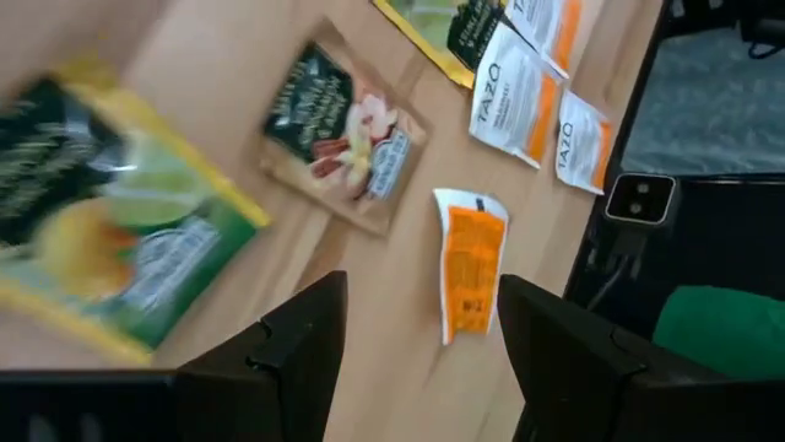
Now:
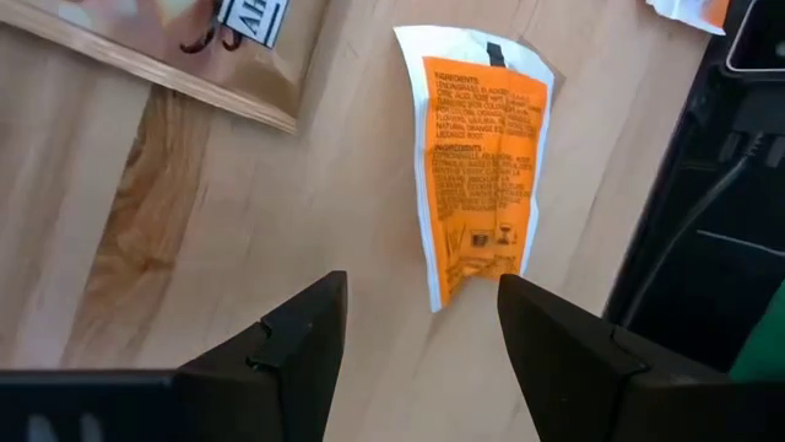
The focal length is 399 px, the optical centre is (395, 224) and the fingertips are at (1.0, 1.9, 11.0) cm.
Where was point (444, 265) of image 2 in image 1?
[450, 317]
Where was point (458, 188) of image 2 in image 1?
[459, 274]
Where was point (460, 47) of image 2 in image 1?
[464, 200]
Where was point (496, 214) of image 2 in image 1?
[476, 291]
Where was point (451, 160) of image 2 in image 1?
[458, 259]
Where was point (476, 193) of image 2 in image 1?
[467, 278]
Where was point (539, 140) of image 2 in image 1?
[500, 251]
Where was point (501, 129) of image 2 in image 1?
[481, 244]
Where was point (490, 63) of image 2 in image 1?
[477, 208]
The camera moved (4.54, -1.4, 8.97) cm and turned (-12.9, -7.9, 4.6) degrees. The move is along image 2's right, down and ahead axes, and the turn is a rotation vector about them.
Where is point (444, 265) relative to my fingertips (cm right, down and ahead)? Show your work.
Match in image 1: (450, 317)
Lens distortion: small
Corrected for the turn = (450, 317) rotated by (12.9, 7.9, -4.6) degrees = (509, 220)
Parallax in x = 509 - 444 = 65 px
Pixels from centre = 509 - 395 = 114 px
Depth = (focal length * move right - pixels from centre * move ahead) / parallax = (399 * 4.54 - 114 * 8.97) / 65 = (1811.46 - 1022.58) / 65 = 788.88 / 65 = 12.1 cm
Right of the camera = (x - centre x) * depth / focal length = (444 - 395) * 12.1 / 399 = 1.5 cm
Down from the camera = (y - centre y) * depth / focal length = (265 - 224) * 12.1 / 399 = 1.2 cm
From the fingertips = (right, down, depth) - fingertips = (1.5, 1.2, 12.1) - (1.0, 1.9, 11.0) = (0.5, -0.7, 1.1) cm
Between the fingers? maybe
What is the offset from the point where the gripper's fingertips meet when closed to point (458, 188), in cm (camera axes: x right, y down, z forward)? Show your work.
Match in image 1: (459, 274)
Lens distortion: small
Corrected for the turn = (459, 274) rotated by (12.9, 7.9, -4.6) degrees = (517, 176)
Parallax in x = 517 - 458 = 59 px
Pixels from centre = 517 - 395 = 122 px
Depth = (focal length * move right - pixels from centre * move ahead) / parallax = (399 * 4.54 - 122 * 8.97) / 59 = (1811.46 - 1094.34) / 59 = 717.12 / 59 = 12.2 cm
Right of the camera = (x - centre x) * depth / focal length = (458 - 395) * 12.2 / 399 = 1.9 cm
Down from the camera = (y - centre y) * depth / focal length = (188 - 224) * 12.2 / 399 = -1.1 cm
From the fingertips = (right, down, depth) - fingertips = (1.9, -1.1, 12.2) - (1.0, 1.9, 11.0) = (0.9, -3.0, 1.2) cm
Between the fingers? no
